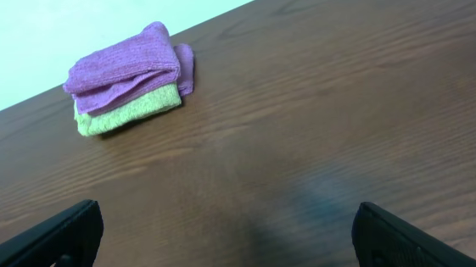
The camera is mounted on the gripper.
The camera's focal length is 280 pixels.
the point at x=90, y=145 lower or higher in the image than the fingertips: higher
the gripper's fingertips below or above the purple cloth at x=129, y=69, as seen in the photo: below
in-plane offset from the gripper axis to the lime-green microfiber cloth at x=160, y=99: 8.7 cm left; 7.1 cm down
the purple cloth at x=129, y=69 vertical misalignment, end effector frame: 2.8 cm down
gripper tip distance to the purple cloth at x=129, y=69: 30.1 cm
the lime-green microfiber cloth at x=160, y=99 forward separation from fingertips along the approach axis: 27.7 cm
